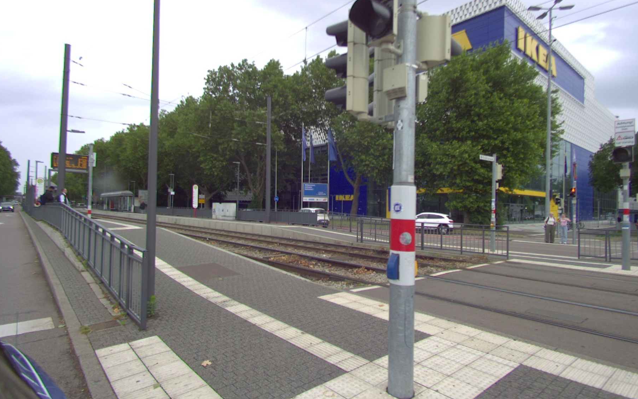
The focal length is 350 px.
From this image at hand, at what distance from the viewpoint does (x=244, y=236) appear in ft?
64.4

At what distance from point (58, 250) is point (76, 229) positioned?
7.06 feet

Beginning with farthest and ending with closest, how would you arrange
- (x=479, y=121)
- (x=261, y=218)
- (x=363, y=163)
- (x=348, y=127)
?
(x=348, y=127), (x=363, y=163), (x=479, y=121), (x=261, y=218)

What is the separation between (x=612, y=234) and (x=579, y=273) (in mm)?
3794

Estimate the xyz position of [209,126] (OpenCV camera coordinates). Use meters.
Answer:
(-14.04, -9.10, 45.18)

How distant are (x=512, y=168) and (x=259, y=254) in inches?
980

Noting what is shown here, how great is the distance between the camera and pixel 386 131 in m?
47.5

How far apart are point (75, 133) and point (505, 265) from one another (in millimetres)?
19148

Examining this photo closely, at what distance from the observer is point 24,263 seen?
8779 mm

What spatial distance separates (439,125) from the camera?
106 ft

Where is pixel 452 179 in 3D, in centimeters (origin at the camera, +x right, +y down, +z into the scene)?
(1178, -167, 3143)

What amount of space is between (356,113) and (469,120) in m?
31.5

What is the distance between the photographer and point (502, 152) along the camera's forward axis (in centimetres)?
3075

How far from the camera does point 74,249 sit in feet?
27.8

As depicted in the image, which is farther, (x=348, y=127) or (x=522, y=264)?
(x=348, y=127)

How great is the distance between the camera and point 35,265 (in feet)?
27.9

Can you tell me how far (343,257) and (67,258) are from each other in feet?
23.6

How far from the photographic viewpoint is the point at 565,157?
42.6 metres

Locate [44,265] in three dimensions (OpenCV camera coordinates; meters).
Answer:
(-6.15, 1.44, 7.86)

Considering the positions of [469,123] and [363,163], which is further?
[363,163]

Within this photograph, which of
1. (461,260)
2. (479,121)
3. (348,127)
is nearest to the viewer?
(461,260)

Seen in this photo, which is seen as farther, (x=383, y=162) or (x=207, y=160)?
(x=207, y=160)

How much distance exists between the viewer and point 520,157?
2820cm
